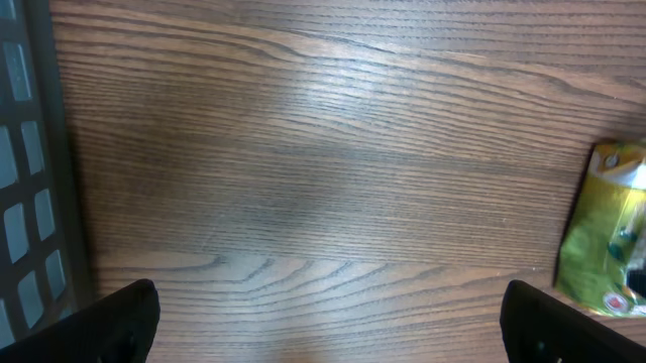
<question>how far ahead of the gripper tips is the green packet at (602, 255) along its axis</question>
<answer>The green packet at (602, 255) lies ahead of the gripper tips, along the gripper axis, by 14 cm.</answer>
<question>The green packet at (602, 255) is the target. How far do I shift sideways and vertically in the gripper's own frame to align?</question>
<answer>In gripper coordinates, pointing the fingers straight at the green packet at (602, 255) calls for a shift of 22 cm right and 9 cm down.</answer>
